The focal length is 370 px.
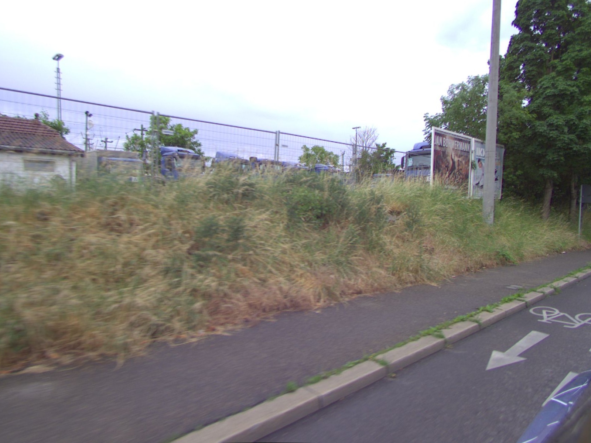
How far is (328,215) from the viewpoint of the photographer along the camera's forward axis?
8853 mm

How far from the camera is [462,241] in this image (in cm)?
1019

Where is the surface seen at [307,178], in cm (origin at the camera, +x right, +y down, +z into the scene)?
(30, -108, 954)

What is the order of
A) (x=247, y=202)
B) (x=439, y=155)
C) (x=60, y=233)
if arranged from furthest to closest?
(x=439, y=155)
(x=247, y=202)
(x=60, y=233)

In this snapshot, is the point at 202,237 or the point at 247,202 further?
the point at 247,202

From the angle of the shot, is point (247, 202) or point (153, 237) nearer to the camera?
point (153, 237)

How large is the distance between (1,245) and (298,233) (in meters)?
4.81

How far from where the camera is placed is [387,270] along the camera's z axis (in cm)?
752

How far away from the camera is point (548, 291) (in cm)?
758

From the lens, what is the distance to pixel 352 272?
6.65m

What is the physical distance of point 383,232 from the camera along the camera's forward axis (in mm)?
8040

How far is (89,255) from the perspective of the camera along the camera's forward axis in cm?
436

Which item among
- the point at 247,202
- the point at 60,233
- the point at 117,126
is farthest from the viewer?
the point at 247,202

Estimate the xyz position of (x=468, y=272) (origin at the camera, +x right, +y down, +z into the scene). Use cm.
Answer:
(420, 120, 930)

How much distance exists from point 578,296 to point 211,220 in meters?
7.22

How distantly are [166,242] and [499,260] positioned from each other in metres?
9.74

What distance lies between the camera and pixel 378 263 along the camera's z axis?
693cm

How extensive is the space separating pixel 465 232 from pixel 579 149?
38.8 feet

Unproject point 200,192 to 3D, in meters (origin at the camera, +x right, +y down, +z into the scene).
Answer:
(-2.03, -0.59, 7.66)

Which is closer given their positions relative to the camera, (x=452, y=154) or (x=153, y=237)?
(x=153, y=237)

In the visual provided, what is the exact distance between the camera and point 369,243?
7732 mm

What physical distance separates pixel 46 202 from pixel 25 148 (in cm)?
1381

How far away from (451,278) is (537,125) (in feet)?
46.0
